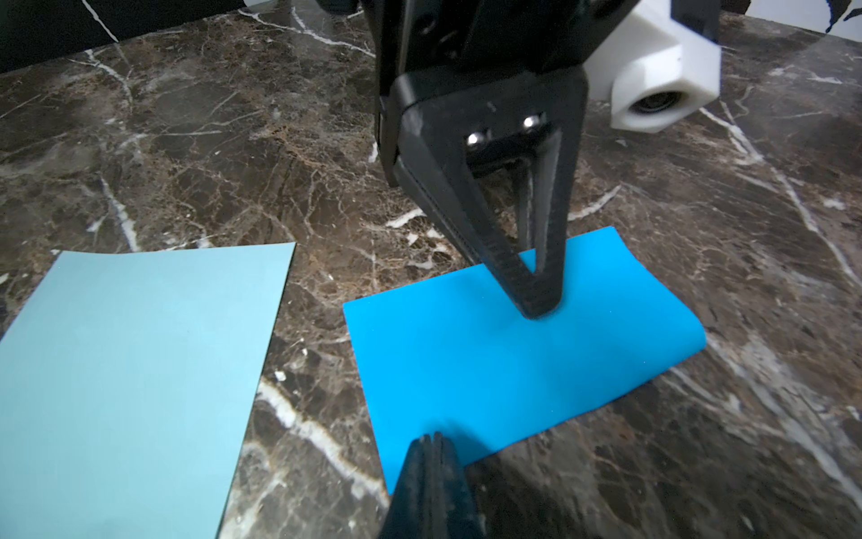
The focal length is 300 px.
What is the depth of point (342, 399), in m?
0.113
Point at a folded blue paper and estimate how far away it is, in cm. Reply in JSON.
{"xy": [466, 364], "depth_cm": 10.6}
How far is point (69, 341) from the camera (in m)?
0.131
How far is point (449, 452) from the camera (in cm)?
8.4
